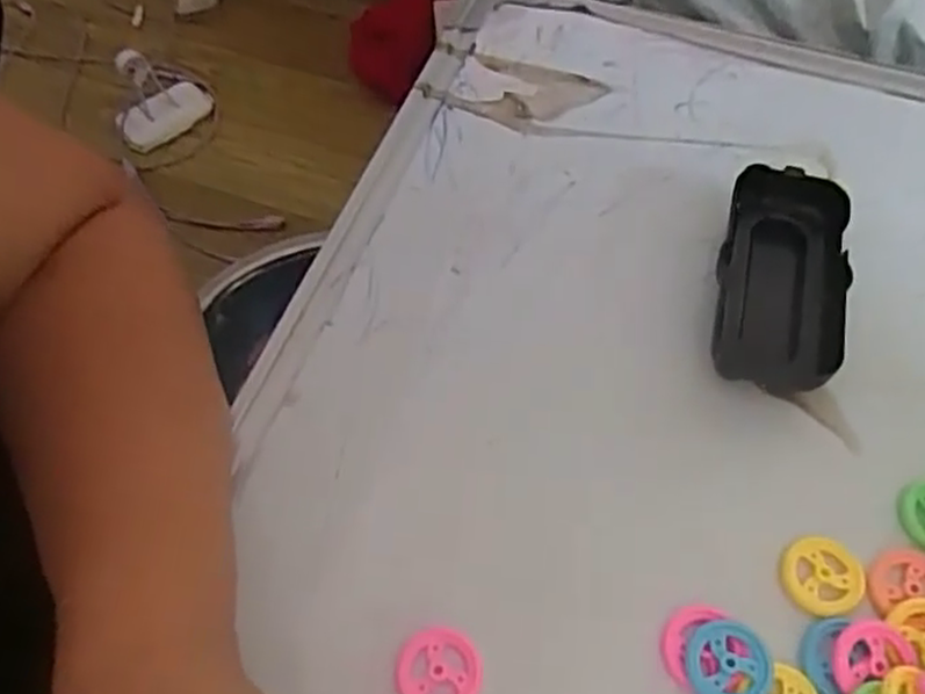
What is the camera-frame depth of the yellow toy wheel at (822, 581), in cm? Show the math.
Opposite edges: (778, 576), (865, 576)
Real size across the view ≈ 3.2 cm
Size in the image = 865 - 778 = 87 px
Focal length ≈ 830 px
Distance from the camera = focal length × real size / size in the image = 830 × 3.2 / 87 = 30.5 cm
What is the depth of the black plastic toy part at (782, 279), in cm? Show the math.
Opposite edges: (794, 167), (773, 394)
Real size across the view ≈ 10.2 cm
Size in the image = √((794 - 773)² + (394 - 167)²) = 228 px
Distance from the camera = focal length × real size / size in the image = 830 × 10.2 / 228 = 37.1 cm
